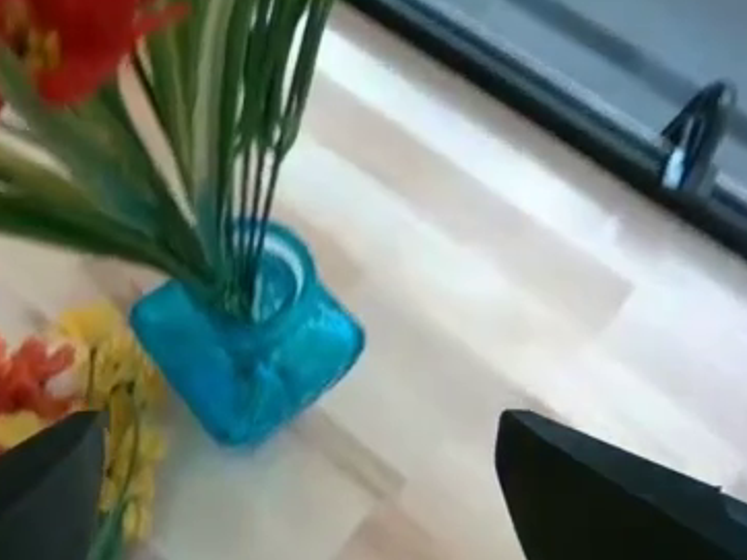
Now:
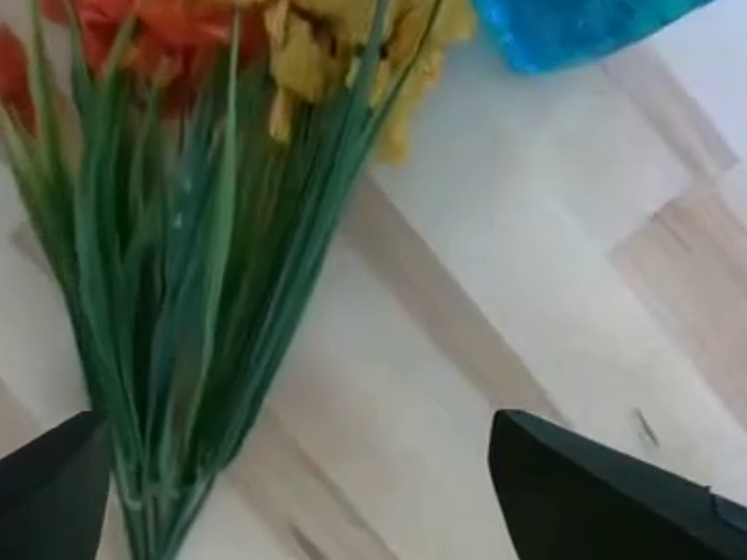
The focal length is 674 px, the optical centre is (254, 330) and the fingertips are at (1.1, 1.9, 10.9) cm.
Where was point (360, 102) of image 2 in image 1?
[95, 507]
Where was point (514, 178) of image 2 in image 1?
[247, 522]
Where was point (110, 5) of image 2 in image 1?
out of view
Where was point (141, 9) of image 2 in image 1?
out of view
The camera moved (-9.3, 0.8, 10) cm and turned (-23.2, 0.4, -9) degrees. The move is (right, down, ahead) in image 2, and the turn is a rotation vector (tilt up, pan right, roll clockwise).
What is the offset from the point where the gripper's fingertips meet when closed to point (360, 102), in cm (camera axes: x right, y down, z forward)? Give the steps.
In image 1: (95, 507)
Lens distortion: small
Corrected for the turn = (95, 507) rotated by (23.2, -0.4, 9) degrees = (88, 203)
Disparity in x = 88 - 360 = -272 px
Pixels from centre = 88 - 254 = -166 px
Depth = (focal length * move right - pixels from centre * move ahead) / disparity = (674 * (-9.3) - (-166) * 10) / (-272) = (-6268.2 - (-1660)) / (-272) = -4608.2 / (-272) = 16.9 cm
Right of the camera = (x - centre x) * depth / focal length = (360 - 254) * 16.9 / 674 = 2.7 cm
Down from the camera = (y - centre y) * depth / focal length = (102 - 330) * 16.9 / 674 = -5.7 cm
Offset = (right, down, depth) - fingertips = (2.7, -5.7, 16.9) - (1.1, 1.9, 10.9) = (1.6, -7.6, 6.0) cm
Between the fingers? no
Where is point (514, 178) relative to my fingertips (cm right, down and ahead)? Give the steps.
In image 1: (247, 522)
Lens distortion: small
Corrected for the turn = (247, 522) rotated by (23.2, -0.4, 9) degrees = (235, 241)
Disparity in x = 235 - 514 = -279 px
Pixels from centre = 235 - 254 = -19 px
Depth = (focal length * move right - pixels from centre * move ahead) / disparity = (674 * (-9.3) - (-19) * 10) / (-279) = (-6268.2 - (-190)) / (-279) = -6078.2 / (-279) = 21.8 cm
Right of the camera = (x - centre x) * depth / focal length = (514 - 254) * 21.8 / 674 = 8.4 cm
Down from the camera = (y - centre y) * depth / focal length = (178 - 330) * 21.8 / 674 = -4.9 cm
Offset = (right, down, depth) - fingertips = (8.4, -4.9, 21.8) - (1.1, 1.9, 10.9) = (7.3, -6.8, 10.9) cm
Between the fingers? no
